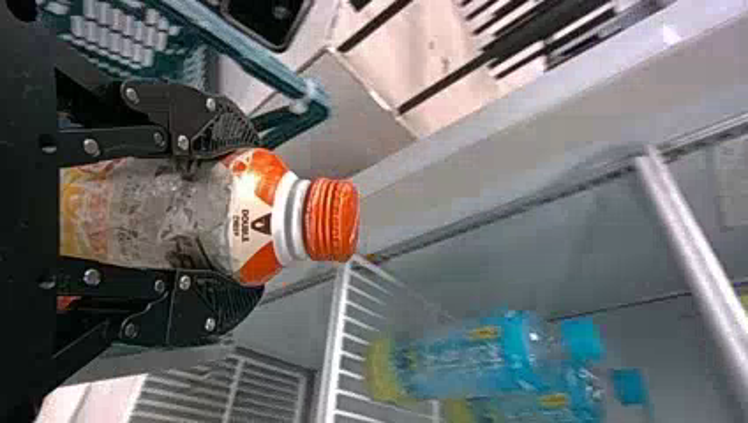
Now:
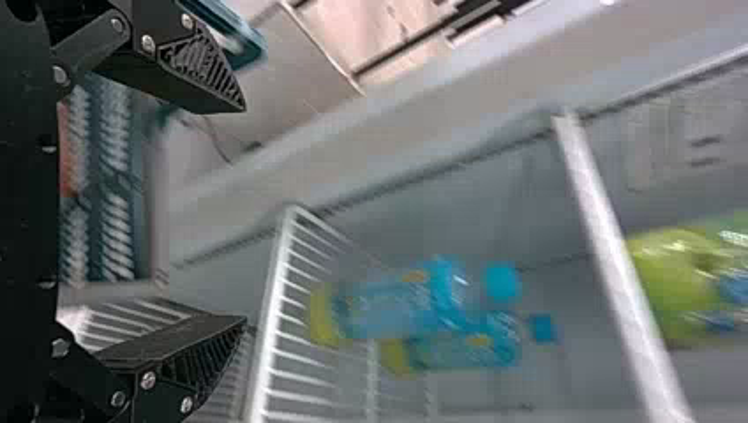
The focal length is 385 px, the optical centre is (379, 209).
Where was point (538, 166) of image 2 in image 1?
[615, 206]
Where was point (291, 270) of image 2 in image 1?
[350, 322]
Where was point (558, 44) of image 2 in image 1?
[638, 81]
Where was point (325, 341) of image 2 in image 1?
[387, 398]
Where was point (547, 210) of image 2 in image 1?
[625, 251]
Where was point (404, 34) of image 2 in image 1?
[447, 66]
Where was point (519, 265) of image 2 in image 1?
[592, 307]
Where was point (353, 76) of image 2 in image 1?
[398, 112]
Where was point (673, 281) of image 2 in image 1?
out of view
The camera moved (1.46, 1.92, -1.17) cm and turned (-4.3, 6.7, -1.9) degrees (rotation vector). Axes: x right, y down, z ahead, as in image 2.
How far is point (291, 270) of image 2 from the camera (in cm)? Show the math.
Match in image 1: (350, 322)
Lens distortion: small
With the camera's turn undone = (350, 322) rotated by (4.3, -6.7, 1.9) degrees = (302, 291)
Disparity in y = 291 - 270 = 21 px
Pixels from centre = 291 - 209 = 82 px
Depth = (focal length * move down - pixels from centre * move ahead) / disparity = (385 * 1.92 - 82 * (-1.17)) / 21 = (739.2 - (-95.94)) / 21 = 835.14 / 21 = 39.8 cm
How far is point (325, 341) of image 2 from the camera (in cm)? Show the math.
Match in image 1: (387, 398)
Lens distortion: small
With the camera's turn undone = (387, 398) rotated by (4.3, -6.7, 1.9) degrees = (337, 364)
Disparity in y = 364 - 341 = 23 px
Pixels from centre = 364 - 209 = 155 px
Depth = (focal length * move down - pixels from centre * move ahead) / disparity = (385 * 1.92 - 155 * (-1.17)) / 23 = (739.2 - (-181.35)) / 23 = 920.55 / 23 = 40.0 cm
